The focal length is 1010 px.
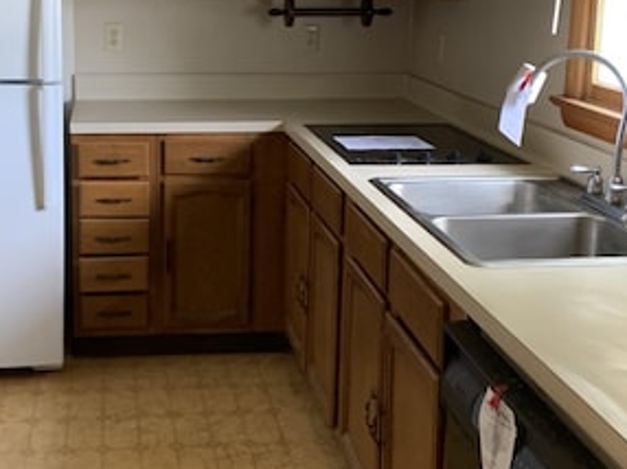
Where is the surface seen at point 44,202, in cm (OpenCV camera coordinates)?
(-90, -11, 334)

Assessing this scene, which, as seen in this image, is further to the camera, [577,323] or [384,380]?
[384,380]

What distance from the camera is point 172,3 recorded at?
12.8ft

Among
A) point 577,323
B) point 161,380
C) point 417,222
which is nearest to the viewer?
point 577,323

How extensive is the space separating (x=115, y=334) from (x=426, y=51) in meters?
1.59

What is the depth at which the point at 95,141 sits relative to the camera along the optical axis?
3.43m

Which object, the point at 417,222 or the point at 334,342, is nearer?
the point at 417,222

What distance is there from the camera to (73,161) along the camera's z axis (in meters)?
3.46

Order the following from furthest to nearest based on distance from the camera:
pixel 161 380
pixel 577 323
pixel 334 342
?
pixel 161 380 > pixel 334 342 > pixel 577 323

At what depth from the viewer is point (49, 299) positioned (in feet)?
11.3

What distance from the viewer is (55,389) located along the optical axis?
3431 mm

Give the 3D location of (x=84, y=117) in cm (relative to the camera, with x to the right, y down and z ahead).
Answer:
(-81, -42, 351)

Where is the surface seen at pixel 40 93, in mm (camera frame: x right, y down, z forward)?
(-894, -462, 3226)

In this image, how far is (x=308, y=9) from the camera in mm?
3977

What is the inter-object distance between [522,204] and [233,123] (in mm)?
1232

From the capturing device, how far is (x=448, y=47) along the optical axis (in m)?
3.65

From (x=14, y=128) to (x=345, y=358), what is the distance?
134 centimetres

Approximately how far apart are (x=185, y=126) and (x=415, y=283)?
61.6 inches

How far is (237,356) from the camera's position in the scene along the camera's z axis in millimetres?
3770

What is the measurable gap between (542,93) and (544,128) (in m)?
0.10

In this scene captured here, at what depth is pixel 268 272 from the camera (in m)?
3.68

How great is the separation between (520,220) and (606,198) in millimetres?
197
